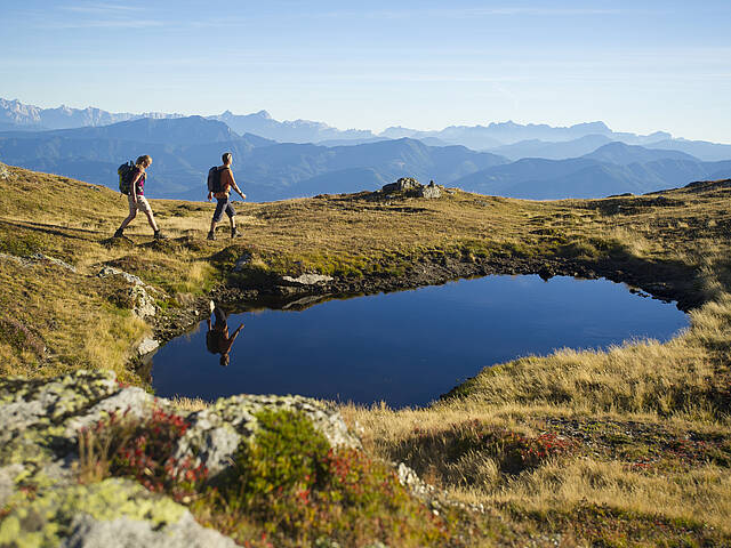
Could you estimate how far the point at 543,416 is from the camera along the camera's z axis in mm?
12068

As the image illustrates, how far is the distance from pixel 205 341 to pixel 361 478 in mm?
13213

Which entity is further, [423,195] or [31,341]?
[423,195]

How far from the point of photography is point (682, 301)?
26.2 metres

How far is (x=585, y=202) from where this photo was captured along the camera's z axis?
70062mm

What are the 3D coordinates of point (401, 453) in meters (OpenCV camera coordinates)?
(0.82, 4.23, 10.08)

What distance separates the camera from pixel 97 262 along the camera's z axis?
68.5 ft

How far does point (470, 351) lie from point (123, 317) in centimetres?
1445

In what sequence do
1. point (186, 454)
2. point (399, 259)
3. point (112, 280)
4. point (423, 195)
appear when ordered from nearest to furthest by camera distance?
1. point (186, 454)
2. point (112, 280)
3. point (399, 259)
4. point (423, 195)

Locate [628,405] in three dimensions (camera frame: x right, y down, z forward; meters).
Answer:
(7.62, 3.84, 12.89)

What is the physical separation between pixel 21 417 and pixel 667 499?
10105 mm

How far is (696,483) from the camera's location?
8514 mm

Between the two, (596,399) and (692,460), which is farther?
(596,399)

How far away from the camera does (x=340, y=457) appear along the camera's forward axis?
6.14m

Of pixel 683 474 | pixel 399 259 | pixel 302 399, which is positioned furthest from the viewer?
pixel 399 259

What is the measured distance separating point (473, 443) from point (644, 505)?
354cm

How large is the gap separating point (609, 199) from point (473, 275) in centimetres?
4997

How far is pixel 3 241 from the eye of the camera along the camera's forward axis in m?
19.6

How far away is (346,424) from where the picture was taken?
762 cm

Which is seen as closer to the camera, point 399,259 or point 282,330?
point 282,330

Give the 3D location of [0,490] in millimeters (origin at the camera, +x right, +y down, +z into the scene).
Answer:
(-3560, 2111, 3946)

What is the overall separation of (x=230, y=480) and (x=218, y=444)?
0.45 meters

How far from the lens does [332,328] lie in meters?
20.1
